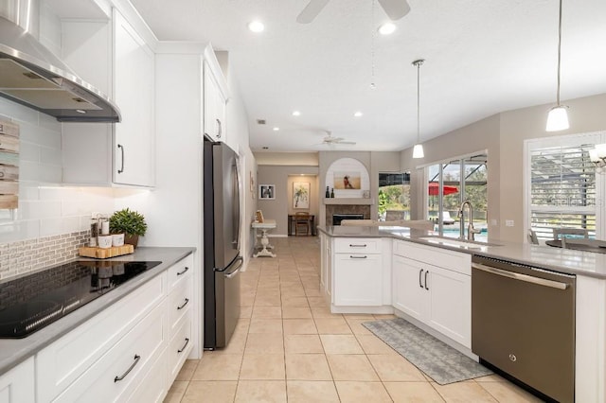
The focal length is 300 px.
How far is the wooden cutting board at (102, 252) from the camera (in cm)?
188.1
